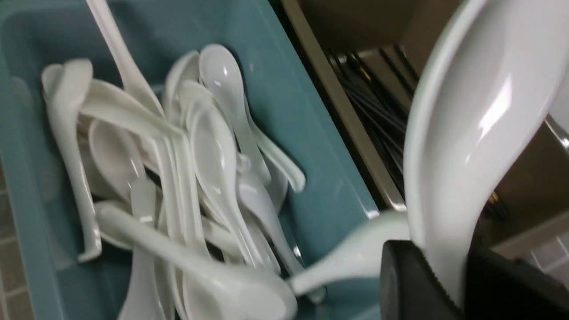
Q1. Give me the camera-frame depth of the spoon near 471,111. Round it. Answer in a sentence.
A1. The range from the camera to the spoon near 471,111 is 11 centimetres.

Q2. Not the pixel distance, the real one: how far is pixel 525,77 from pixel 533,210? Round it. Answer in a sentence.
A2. In the real scene, pixel 525,77 and pixel 533,210 are separated by 36 centimetres, point to point.

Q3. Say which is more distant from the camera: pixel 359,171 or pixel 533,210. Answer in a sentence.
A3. Of pixel 359,171 and pixel 533,210, the one sitting further away is pixel 533,210.

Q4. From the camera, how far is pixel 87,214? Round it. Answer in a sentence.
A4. Along the camera's viewing axis, pixel 87,214 is 28 centimetres out.

